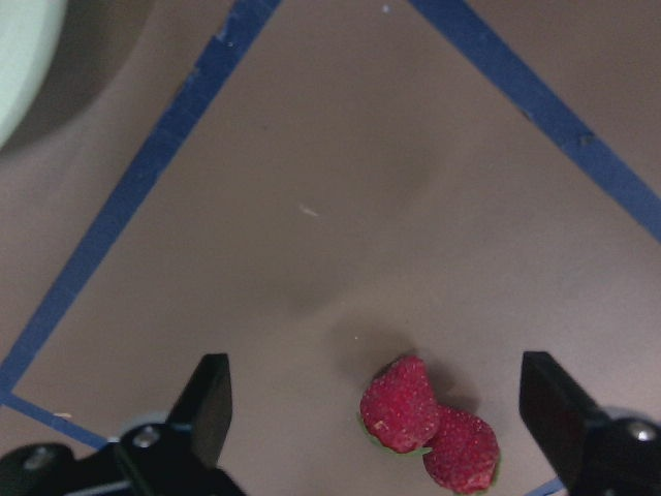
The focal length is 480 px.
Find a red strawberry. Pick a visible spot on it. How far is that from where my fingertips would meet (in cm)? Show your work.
Where the fingertips would meet: pixel (373, 363), depth ≈ 15.9 cm
Red strawberry: pixel (398, 403), depth ≈ 18.2 cm
Ahead = object depth - fingertip depth = 18.2 - 15.9 = 2.3 cm
Right of the fingertips ≈ 1.1 cm
Down from the fingertips ≈ 2.0 cm
Total distance = √(ahead² + right² + down²) = √(2.3² + 1.1² + 2.0²) = 3.2 cm
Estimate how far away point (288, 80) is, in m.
0.143
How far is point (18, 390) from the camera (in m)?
0.216
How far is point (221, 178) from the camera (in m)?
0.159
